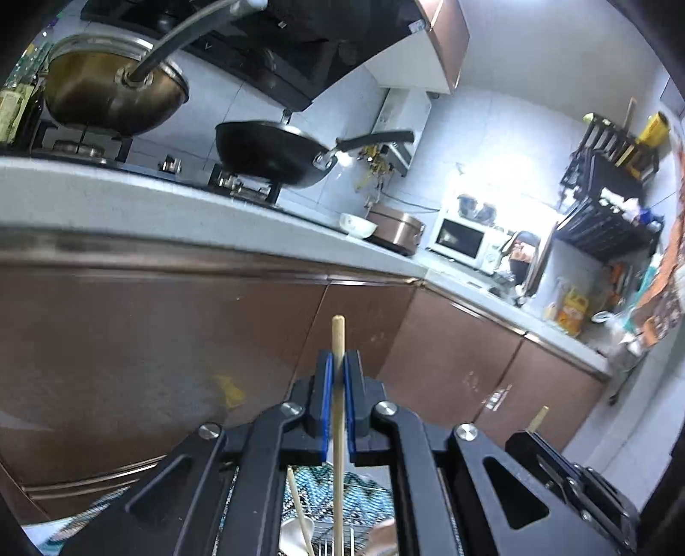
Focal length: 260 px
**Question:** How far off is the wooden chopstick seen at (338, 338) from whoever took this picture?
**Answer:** 129 millimeters

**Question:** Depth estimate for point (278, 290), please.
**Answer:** 347 millimeters

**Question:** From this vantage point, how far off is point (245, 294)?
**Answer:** 301 millimeters

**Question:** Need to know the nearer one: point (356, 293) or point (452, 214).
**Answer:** point (356, 293)

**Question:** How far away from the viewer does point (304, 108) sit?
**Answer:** 780 millimeters

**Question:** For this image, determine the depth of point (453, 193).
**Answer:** 1367 millimeters

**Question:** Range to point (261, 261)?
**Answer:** 300 millimeters

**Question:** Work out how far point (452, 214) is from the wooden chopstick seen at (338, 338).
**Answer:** 1464 millimeters

